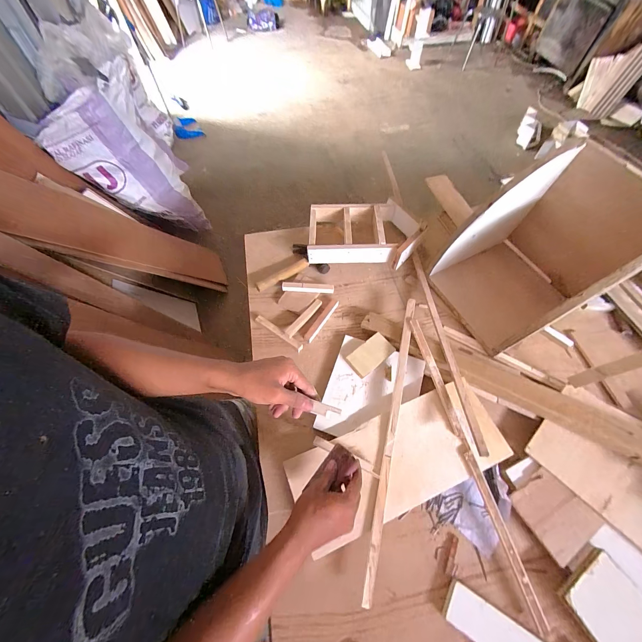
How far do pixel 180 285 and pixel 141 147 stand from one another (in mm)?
736

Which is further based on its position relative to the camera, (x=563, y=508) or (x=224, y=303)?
(x=224, y=303)

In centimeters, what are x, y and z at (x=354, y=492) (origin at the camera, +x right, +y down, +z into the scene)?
(5.4, 27.3, 45.0)

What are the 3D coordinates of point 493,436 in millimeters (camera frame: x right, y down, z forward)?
(357, 240, 584)

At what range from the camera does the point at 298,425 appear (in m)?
0.630

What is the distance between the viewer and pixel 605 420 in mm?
572

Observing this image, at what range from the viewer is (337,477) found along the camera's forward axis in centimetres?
46.9

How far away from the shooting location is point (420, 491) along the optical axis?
0.538m

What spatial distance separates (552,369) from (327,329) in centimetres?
57.8

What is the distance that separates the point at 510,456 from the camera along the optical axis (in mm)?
582

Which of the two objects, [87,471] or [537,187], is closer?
[87,471]

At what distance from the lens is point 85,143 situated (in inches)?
53.04

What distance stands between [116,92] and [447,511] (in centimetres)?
259.9

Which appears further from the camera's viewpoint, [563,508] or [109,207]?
[109,207]

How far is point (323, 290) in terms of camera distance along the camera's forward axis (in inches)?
30.55

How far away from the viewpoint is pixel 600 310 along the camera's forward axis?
2.581 ft

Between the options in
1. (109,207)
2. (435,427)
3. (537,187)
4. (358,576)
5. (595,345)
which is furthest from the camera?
(109,207)

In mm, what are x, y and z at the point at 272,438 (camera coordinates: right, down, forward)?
(-107, 259, 622)

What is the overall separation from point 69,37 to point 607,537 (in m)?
2.989

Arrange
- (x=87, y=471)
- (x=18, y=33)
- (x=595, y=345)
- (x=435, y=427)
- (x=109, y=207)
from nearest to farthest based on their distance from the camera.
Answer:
(x=87, y=471) → (x=435, y=427) → (x=595, y=345) → (x=109, y=207) → (x=18, y=33)

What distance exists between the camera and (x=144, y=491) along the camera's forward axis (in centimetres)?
27.4

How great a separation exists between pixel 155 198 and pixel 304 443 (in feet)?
5.720

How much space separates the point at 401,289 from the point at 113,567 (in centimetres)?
78.5
